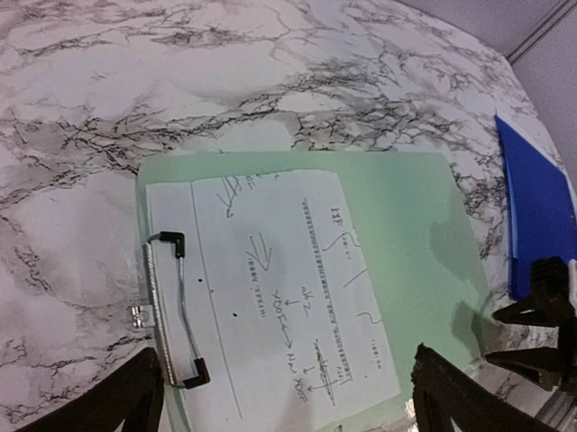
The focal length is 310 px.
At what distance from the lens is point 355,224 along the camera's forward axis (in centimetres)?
24.3

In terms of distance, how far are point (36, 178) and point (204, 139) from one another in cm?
13.5

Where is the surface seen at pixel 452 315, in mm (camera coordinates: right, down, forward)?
(152, 95, 242)

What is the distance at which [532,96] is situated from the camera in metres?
0.607

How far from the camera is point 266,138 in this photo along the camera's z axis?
24.7 centimetres

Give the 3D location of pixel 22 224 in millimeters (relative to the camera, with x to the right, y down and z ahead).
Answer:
(-183, 9, 159)

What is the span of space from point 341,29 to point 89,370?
443 millimetres

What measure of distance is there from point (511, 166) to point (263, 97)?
37.2 centimetres

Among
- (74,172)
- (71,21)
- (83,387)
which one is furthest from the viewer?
(71,21)

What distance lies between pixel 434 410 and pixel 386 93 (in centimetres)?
32.9

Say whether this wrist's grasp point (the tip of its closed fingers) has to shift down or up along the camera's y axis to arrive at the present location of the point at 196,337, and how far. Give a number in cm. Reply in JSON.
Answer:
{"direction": "down", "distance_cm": 2.6}

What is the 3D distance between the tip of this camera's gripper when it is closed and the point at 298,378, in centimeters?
10.9

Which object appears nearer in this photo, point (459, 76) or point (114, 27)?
point (114, 27)

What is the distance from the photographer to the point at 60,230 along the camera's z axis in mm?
168

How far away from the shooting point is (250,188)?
8.87 inches

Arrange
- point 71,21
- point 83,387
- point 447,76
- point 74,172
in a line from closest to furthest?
point 83,387
point 74,172
point 71,21
point 447,76

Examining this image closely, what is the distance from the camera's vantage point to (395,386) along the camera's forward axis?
0.201 meters

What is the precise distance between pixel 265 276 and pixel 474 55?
2.077 ft

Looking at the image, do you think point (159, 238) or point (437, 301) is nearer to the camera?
point (159, 238)

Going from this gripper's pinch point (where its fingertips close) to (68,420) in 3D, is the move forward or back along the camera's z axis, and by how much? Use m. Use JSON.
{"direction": "back", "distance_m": 0.046}

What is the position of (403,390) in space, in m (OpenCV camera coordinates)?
(0.092, 0.141, 0.202)

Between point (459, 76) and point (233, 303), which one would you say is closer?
point (233, 303)

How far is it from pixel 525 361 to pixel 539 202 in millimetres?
291

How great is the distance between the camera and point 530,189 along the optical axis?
36.5cm

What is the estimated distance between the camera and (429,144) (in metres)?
0.317

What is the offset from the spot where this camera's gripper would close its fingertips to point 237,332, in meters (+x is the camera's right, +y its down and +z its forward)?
(-0.031, 0.025, 0.092)

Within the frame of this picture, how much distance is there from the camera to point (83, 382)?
0.459 feet
